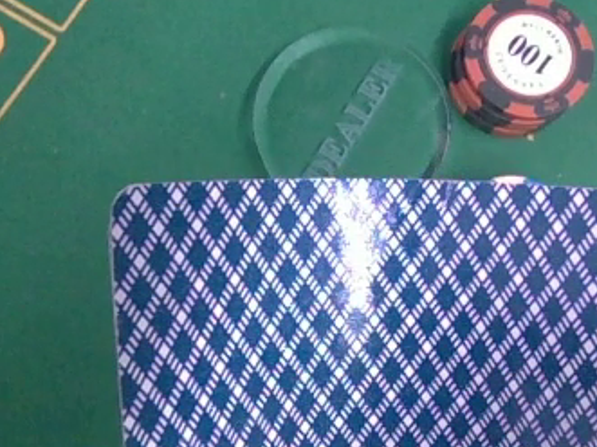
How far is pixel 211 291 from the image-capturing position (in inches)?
2.97

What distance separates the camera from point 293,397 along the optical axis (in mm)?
77

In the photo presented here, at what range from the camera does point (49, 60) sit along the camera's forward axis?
0.23 metres

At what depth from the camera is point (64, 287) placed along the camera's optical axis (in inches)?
8.62

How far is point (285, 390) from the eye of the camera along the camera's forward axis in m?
0.08

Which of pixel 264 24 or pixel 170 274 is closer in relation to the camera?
pixel 170 274

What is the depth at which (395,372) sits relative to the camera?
7.6 centimetres

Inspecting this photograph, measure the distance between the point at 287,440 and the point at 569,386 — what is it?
0.102 feet

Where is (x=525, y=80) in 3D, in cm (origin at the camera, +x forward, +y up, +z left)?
(20.5, 4.3, -6.8)

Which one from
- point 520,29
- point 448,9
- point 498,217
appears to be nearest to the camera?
point 498,217

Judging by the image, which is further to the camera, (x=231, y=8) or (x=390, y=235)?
(x=231, y=8)

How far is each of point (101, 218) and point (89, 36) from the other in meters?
0.06

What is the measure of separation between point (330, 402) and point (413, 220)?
0.071ft

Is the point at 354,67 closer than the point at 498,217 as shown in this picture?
No

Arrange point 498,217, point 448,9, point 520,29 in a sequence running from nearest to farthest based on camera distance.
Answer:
point 498,217 < point 520,29 < point 448,9

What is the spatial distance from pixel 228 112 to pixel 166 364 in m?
0.16

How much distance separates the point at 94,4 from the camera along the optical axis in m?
0.23

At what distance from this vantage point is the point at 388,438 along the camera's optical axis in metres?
0.08

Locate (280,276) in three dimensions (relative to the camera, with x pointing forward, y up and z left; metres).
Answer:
(0.076, -0.006, 0.002)

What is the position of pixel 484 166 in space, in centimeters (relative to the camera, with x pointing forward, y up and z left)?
(21.8, 1.8, -5.8)

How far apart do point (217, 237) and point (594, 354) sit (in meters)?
0.04

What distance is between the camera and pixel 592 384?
7.4 cm

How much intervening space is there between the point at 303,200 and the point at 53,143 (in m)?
0.17
